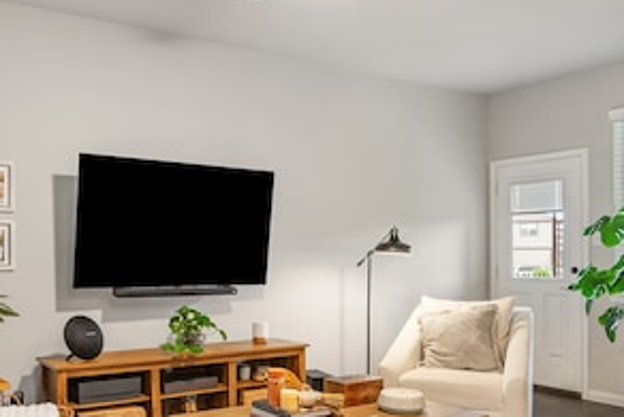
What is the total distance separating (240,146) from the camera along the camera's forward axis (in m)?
4.76

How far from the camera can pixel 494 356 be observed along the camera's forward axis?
4310mm

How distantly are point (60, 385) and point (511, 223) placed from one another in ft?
14.5

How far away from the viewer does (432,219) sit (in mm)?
6031

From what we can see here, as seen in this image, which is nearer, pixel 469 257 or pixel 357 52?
pixel 357 52

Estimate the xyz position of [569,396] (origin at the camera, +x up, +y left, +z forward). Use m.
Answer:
(-1.60, -2.12, 5.71)

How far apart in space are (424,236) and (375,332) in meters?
1.02

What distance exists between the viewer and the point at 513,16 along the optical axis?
4498 millimetres

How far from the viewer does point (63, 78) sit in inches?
156

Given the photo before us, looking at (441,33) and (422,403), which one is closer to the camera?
(422,403)

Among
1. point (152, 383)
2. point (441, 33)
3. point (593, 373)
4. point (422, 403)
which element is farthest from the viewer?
point (593, 373)

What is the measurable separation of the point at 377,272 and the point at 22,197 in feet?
9.73

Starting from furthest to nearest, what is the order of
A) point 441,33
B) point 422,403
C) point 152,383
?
point 441,33 → point 152,383 → point 422,403

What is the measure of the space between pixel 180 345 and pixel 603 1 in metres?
3.29

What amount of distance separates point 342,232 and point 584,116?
2.23m

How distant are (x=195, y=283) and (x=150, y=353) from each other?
1.96 ft

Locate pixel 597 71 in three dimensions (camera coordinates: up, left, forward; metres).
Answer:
(1.08, -2.25, 5.75)

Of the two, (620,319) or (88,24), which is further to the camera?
(620,319)

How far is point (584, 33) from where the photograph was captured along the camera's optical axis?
16.1 ft

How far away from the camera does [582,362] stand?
5676mm

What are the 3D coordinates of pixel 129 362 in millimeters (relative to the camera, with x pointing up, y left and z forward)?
(-889, 1058, 3575)

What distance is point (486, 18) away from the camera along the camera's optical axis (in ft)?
14.8

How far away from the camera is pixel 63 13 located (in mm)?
3985
